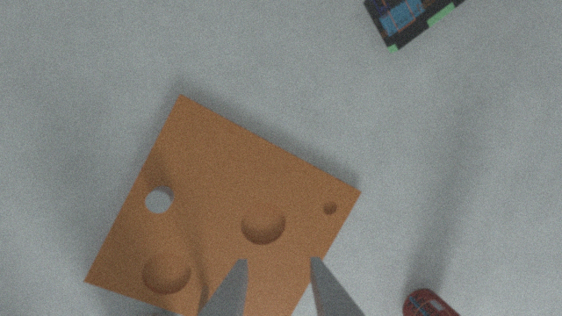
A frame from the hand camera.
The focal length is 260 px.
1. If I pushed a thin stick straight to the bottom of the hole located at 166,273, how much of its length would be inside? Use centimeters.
Around 0.6 centimetres.
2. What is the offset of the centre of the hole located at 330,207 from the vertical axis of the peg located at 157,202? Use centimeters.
Around 17.6 centimetres.
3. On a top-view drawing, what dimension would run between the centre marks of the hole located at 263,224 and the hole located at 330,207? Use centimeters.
Around 7.6 centimetres.
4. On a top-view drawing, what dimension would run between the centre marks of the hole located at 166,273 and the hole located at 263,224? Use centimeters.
Around 11.2 centimetres.
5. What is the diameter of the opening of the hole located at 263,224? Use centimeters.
Around 4.9 centimetres.
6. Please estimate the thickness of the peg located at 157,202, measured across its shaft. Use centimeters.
Around 2.2 centimetres.
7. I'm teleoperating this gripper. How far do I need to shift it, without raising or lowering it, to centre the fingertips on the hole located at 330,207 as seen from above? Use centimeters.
Around 9.7 centimetres.
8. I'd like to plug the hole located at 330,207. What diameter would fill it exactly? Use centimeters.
Around 1.6 centimetres.
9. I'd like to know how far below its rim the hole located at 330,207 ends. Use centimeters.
Around 0.4 centimetres.
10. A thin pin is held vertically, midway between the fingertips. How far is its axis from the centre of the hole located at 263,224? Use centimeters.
Around 5.8 centimetres.
